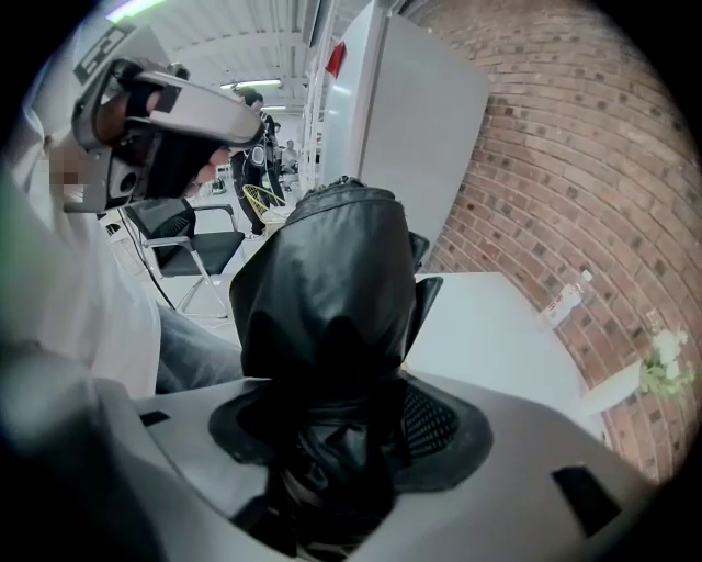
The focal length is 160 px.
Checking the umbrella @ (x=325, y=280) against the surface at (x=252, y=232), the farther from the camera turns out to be the surface at (x=252, y=232).
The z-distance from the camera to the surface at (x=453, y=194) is 0.619 m.
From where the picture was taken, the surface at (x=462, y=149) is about 0.473 m away.
